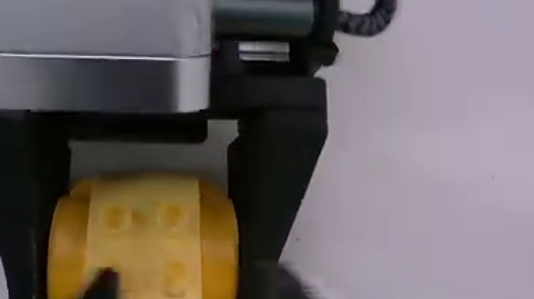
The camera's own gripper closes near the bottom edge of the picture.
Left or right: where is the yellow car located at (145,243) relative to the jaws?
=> left
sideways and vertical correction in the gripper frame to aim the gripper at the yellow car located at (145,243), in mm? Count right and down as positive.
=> [-13, 31]
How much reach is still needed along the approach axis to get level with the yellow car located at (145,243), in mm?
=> 48
